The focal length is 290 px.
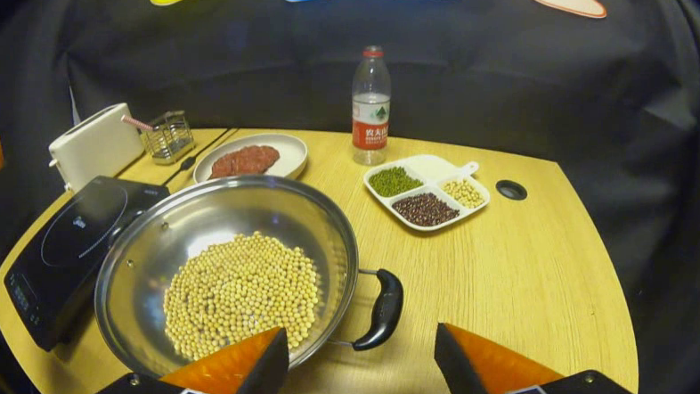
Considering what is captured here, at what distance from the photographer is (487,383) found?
0.074m

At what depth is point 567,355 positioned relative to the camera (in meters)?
0.177

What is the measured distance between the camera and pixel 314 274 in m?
0.269

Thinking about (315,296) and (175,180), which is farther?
(175,180)

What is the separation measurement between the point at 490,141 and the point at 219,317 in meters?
0.559

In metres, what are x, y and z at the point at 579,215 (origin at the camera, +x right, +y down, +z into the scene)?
(0.365, 0.025, 0.347)

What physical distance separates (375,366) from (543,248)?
26.6cm

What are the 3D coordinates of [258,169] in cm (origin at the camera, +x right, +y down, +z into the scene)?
(-15.5, -5.4, 46.8)

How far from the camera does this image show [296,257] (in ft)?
0.953

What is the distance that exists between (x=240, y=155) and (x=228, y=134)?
0.674ft

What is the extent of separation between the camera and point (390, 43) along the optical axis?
45.6 centimetres

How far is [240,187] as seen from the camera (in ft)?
1.078

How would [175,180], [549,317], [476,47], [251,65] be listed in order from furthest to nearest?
[251,65] → [175,180] → [476,47] → [549,317]

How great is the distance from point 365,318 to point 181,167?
43.4 centimetres

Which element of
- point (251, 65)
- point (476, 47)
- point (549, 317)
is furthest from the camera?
point (251, 65)

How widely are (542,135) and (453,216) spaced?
0.326m

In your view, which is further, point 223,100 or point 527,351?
point 223,100

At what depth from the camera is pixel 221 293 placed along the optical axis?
255 mm

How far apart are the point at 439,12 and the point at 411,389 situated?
604mm

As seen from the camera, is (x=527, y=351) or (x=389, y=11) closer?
(x=527, y=351)

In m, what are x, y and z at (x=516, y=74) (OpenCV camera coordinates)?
(0.301, -0.262, 0.414)

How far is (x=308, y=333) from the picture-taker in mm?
214

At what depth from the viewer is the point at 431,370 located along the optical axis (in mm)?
194
